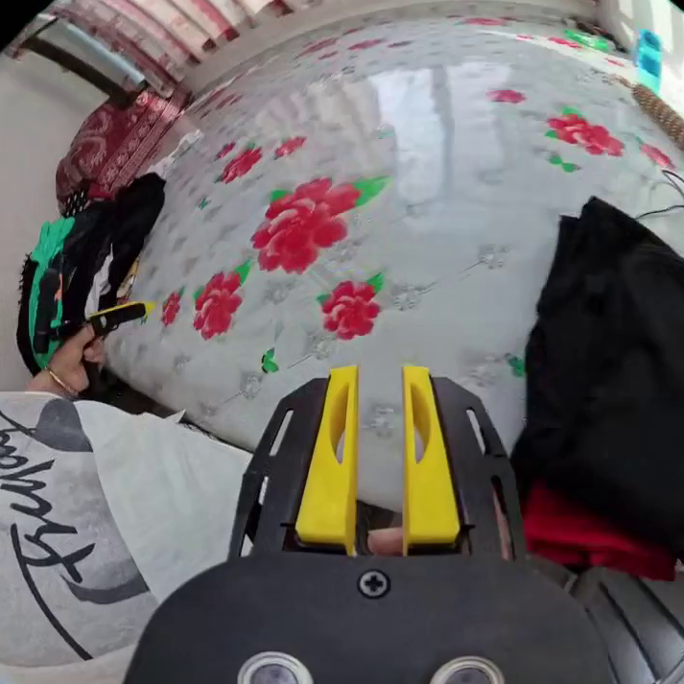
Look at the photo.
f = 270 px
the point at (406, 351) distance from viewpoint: 32 cm
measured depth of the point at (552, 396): 19 cm
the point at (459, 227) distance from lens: 34 cm
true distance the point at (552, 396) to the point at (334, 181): 49 cm
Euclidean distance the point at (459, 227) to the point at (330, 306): 22 cm
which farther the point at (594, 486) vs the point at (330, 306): the point at (330, 306)
